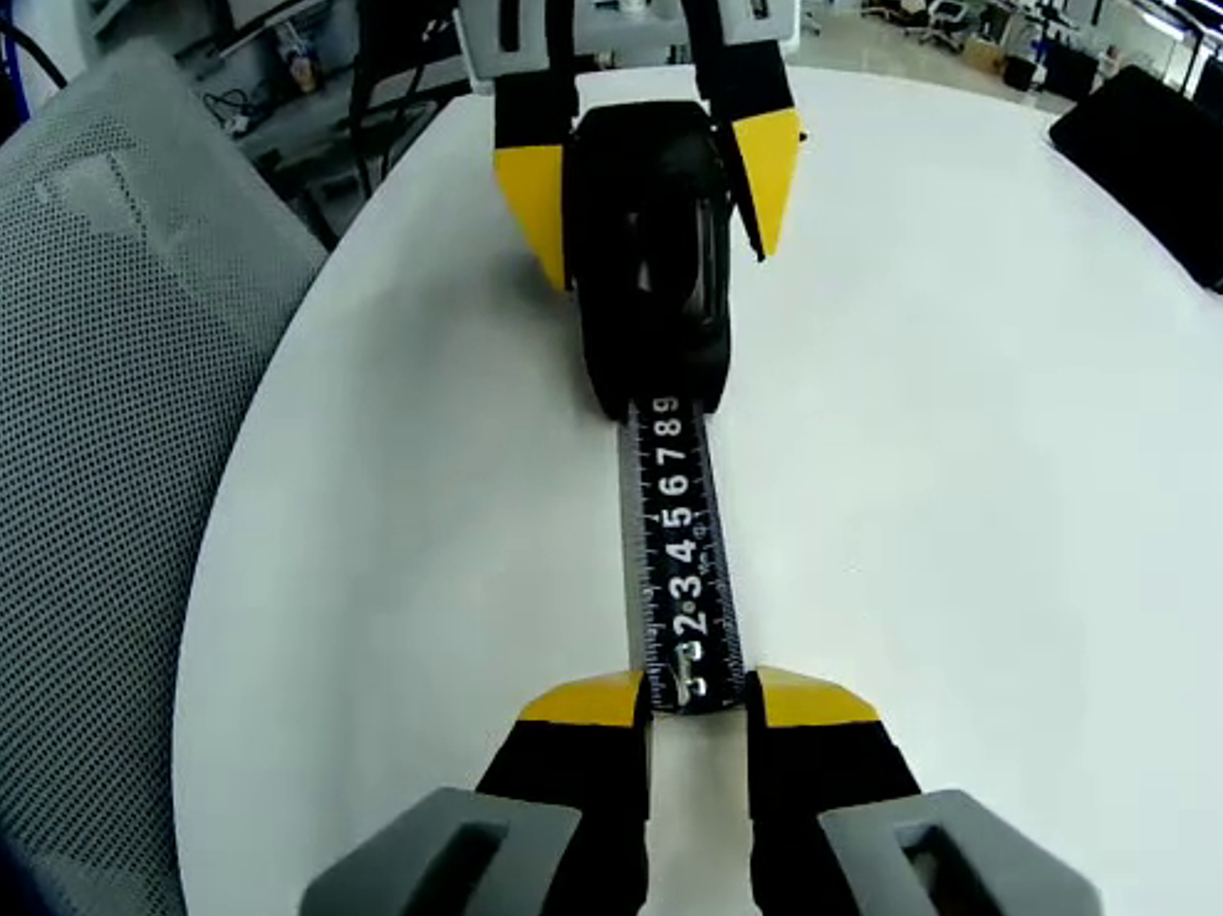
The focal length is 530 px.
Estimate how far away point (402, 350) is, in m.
0.196
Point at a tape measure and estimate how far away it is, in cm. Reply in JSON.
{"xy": [694, 662], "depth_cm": 11.8}
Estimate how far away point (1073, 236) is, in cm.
25.7
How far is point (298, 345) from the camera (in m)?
0.202
